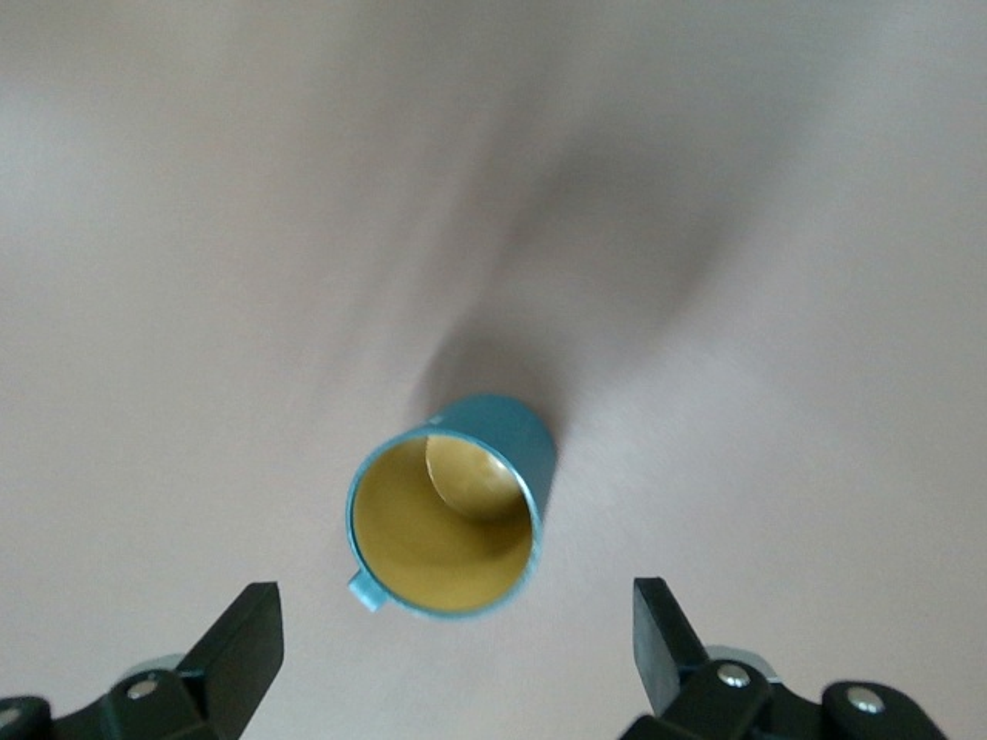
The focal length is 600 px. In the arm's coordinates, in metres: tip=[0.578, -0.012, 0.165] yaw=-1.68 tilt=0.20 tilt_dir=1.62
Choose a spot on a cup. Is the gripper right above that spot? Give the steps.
Cup: at (448, 517)
Spot straight below the gripper: (533, 438)
Error right in the image ≈ -0.044 m
Error up in the image ≈ -0.040 m
Image right, in the arm's axes = (cos(yaw), sin(yaw)) = (cos(-1.68), sin(-1.68)) = (-0.109, -0.994)
Image up, in the arm's axes = (-sin(yaw), cos(yaw)) = (0.994, -0.109)
Move = error right × image right + error up × image up = -0.044 × (-0.109, -0.994) + (-0.040) × (0.994, -0.109) = (-0.035, 0.048) m
Target = tip + move = (0.578, -0.012) + (-0.035, 0.048) = (0.543, 0.036) m
Distance to move = √((-0.035)² + 0.048²) = 0.059 m
Lined up (within 0.02 m)? 0.059 ≥ 0.02, so no
